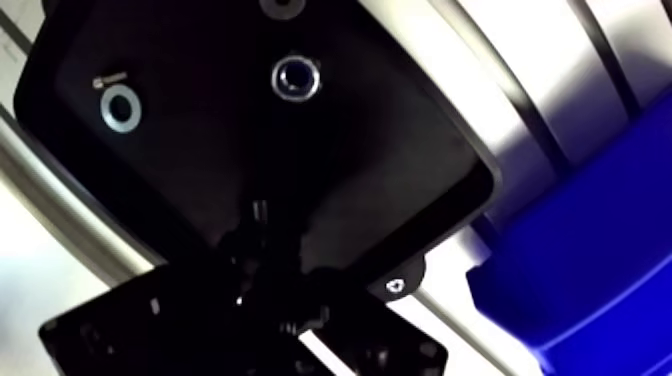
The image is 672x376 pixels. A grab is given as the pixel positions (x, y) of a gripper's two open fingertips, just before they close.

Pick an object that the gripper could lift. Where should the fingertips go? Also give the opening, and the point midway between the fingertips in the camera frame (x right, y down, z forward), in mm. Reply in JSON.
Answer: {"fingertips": [[249, 74], [348, 73]], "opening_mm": 39, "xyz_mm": [-13, -48, 143]}

